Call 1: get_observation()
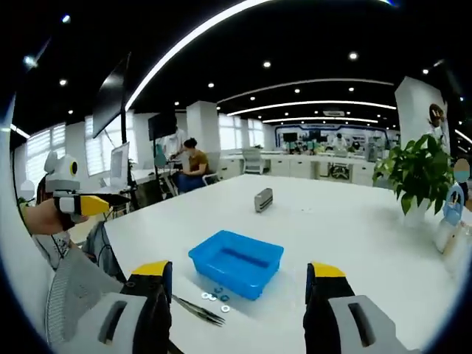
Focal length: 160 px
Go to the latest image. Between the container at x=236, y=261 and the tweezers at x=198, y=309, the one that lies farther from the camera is the container.
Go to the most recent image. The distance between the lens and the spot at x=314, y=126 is 499.6 centimeters.
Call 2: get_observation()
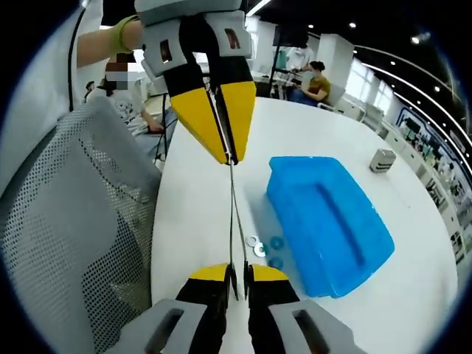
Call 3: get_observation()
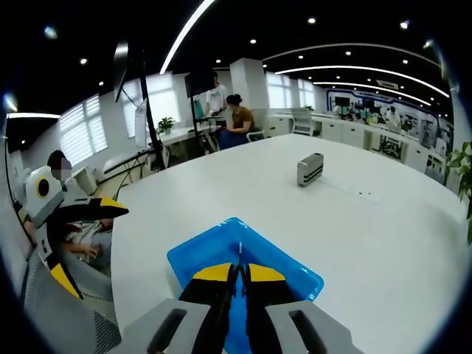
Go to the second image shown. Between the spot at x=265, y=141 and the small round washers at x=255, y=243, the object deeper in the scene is the spot at x=265, y=141.
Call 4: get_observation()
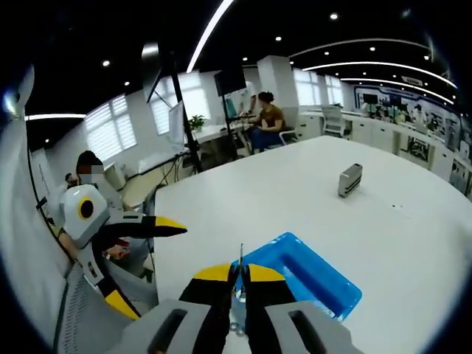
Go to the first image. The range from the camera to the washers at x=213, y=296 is 23.7 centimeters.
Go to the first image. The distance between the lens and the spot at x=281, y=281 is 26.1 centimeters.
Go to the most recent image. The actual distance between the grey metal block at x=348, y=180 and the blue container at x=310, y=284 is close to 28.4 centimeters.
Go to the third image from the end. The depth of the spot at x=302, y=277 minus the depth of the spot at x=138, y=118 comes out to -57.4 centimeters.
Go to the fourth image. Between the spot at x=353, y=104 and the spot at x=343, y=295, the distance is 849.2 centimeters.
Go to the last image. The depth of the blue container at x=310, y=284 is 19.2 centimeters.
